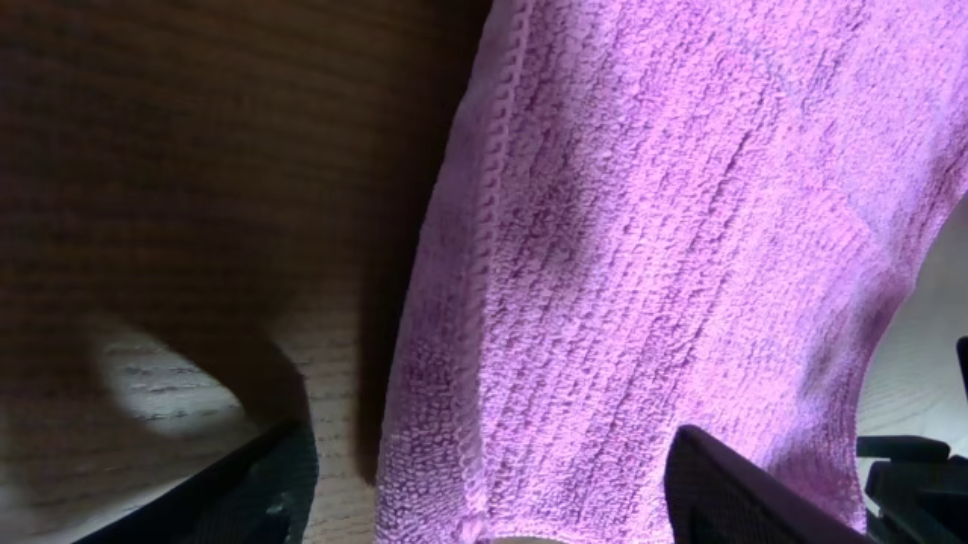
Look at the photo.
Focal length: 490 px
Q1. What offset, measured in the gripper's frame, separates the fingertips from the fluffy purple terry cloth at (701,186)? Roughly is fine.
A1. Right by 7 cm, up by 3 cm and forward by 8 cm.

